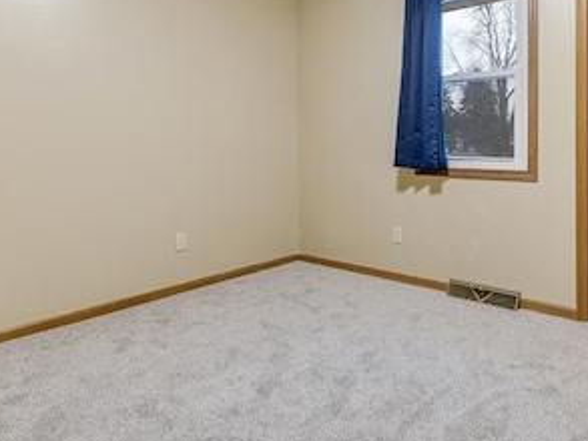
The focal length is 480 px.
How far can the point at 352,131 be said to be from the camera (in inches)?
143

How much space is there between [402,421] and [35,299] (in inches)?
80.9

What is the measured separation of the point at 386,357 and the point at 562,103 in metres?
1.65

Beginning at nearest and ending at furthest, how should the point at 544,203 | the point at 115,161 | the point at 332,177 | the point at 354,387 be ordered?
1. the point at 354,387
2. the point at 544,203
3. the point at 115,161
4. the point at 332,177

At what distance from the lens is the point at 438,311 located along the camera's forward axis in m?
2.82

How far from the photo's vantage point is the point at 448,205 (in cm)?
310

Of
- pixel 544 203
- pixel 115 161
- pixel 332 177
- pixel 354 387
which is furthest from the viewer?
pixel 332 177

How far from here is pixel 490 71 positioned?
2.82 m

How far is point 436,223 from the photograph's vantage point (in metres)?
3.18

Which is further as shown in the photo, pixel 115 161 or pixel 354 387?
pixel 115 161

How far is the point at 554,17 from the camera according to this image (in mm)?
2376

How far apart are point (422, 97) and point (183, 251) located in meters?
1.89

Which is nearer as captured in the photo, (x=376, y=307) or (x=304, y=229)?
(x=376, y=307)

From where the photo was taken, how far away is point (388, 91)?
3.33 m

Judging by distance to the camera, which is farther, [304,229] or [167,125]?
[304,229]

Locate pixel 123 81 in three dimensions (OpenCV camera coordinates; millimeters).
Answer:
(-998, -872, 3034)

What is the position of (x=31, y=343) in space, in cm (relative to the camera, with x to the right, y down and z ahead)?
(-124, 56, 274)

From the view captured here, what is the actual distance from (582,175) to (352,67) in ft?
6.05

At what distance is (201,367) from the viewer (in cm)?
233

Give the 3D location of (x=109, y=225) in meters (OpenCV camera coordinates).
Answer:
(-1.04, -0.01, 3.11)

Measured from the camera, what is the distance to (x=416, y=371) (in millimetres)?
2134

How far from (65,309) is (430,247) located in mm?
2177

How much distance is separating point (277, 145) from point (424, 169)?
1.31 m
